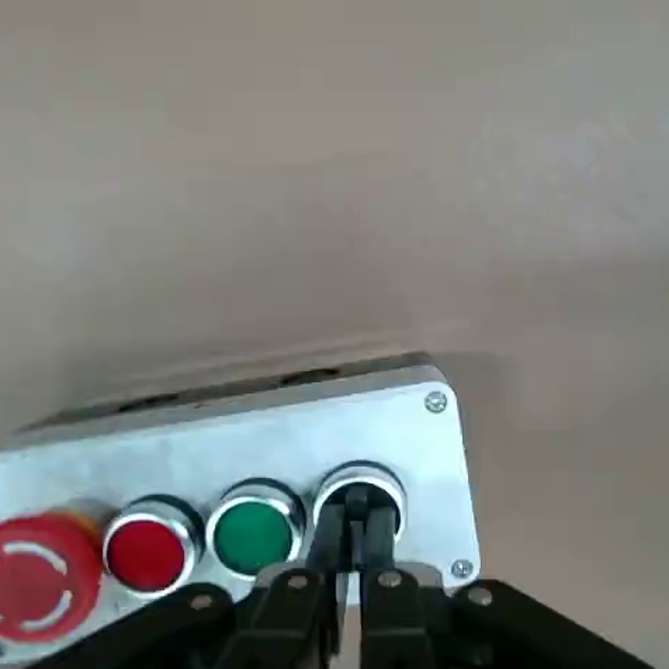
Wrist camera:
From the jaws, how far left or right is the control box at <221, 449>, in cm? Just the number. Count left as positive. 4.4
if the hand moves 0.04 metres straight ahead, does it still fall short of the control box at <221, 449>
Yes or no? no
